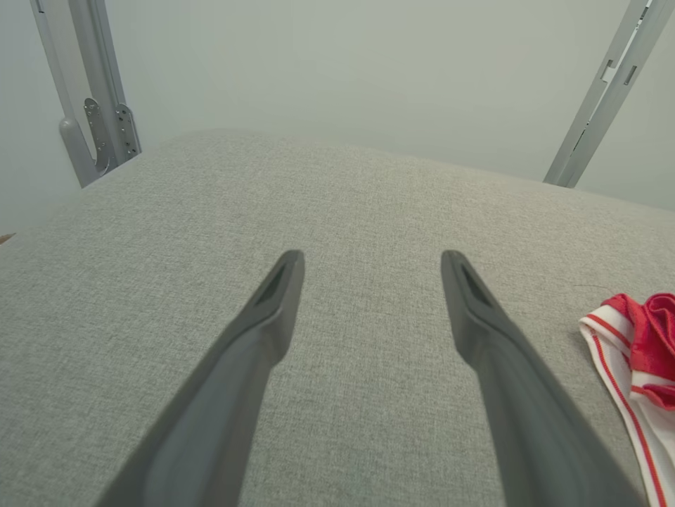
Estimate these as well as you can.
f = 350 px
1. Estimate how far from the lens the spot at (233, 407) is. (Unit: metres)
0.066 metres
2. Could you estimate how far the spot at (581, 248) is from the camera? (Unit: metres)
0.299 metres
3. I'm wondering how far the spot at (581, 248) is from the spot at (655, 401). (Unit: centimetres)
16.5 centimetres
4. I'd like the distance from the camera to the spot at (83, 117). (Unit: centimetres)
82.1 centimetres
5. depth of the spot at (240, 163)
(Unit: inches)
14.8 inches
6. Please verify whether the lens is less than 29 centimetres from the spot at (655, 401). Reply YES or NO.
YES
